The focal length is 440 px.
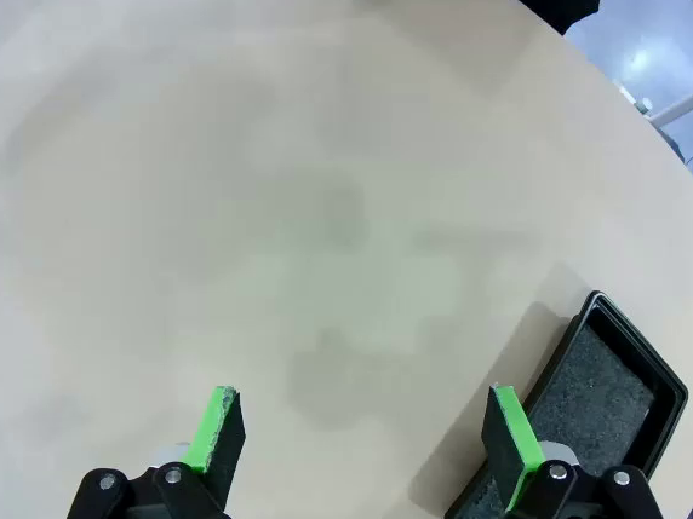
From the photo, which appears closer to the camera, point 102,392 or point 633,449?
point 102,392

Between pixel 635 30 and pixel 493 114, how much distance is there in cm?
185.4

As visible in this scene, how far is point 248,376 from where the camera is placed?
0.248 meters

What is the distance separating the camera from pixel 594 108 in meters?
0.322

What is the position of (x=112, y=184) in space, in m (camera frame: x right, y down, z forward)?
(-0.152, -0.049, 0.252)

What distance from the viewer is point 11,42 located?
0.828ft

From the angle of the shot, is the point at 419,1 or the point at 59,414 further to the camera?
the point at 419,1

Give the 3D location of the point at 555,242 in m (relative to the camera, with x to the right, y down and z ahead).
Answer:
(0.152, -0.013, 0.293)

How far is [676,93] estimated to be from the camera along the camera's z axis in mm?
1398

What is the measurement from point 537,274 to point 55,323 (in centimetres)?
32.6

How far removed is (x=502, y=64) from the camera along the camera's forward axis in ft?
1.024

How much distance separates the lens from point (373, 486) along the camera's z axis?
0.812 ft

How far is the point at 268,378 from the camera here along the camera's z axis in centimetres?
24.9

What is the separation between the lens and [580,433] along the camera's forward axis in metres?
0.264

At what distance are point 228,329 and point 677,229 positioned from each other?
388 millimetres

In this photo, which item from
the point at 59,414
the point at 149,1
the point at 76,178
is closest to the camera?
the point at 59,414

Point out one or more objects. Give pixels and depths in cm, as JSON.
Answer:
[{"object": "shallow black tray", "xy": [606, 392], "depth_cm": 27.2}]

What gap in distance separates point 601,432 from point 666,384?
0.067m
